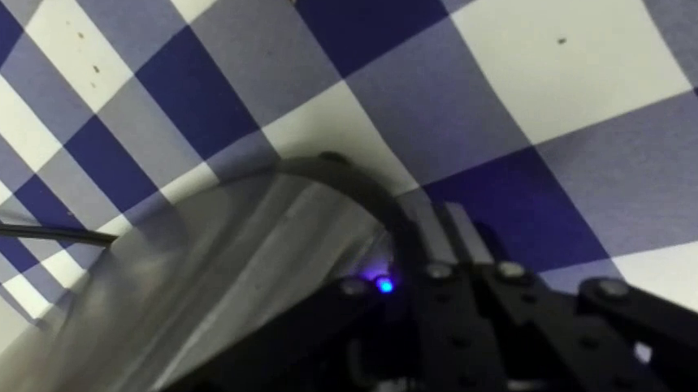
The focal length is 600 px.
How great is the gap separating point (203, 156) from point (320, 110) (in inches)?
2.68

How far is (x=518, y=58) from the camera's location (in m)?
0.16

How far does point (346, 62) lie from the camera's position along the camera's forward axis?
18.9 centimetres

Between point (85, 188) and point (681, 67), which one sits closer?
point (681, 67)

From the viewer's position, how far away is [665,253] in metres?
0.18

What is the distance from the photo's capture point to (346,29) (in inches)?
7.14

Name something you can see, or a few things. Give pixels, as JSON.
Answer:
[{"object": "blue light", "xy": [384, 284]}, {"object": "black cord", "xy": [24, 230]}]

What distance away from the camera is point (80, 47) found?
0.24 m

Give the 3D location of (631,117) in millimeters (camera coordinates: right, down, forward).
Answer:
(74, -21, 160)

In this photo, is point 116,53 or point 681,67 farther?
point 116,53

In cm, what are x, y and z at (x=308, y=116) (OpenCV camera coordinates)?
(-1.4, -2.8, 21.0)

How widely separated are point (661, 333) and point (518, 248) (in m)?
0.09

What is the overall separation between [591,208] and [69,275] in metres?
0.33

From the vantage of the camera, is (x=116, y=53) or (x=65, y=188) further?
(x=65, y=188)

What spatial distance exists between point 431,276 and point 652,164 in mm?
78

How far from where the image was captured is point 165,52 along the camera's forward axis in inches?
8.77

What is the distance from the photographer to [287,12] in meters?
0.19

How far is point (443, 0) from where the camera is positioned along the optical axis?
0.16 meters
